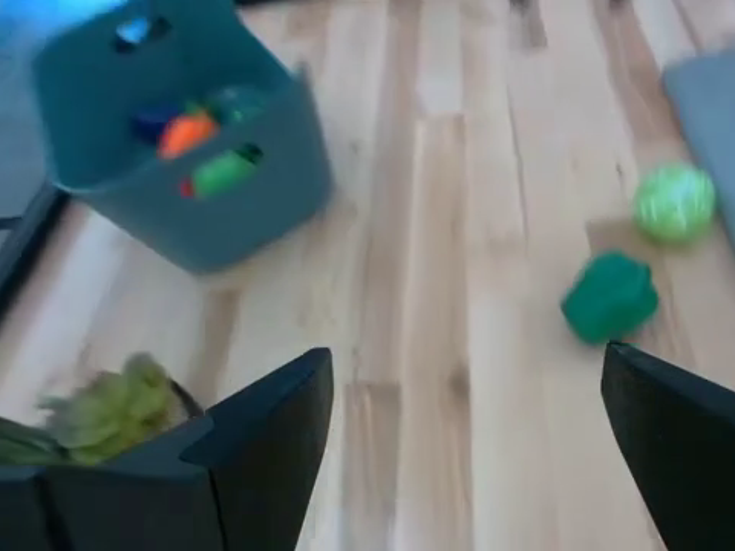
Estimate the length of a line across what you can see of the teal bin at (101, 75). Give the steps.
Real size ≈ 18.6 cm
Edges: (51, 166), (312, 104)
Apparent size = √((312 − 51)² + (166 − 104)²) = 268 px
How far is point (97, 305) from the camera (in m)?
0.41
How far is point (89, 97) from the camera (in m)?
0.47
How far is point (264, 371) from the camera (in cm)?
34.6
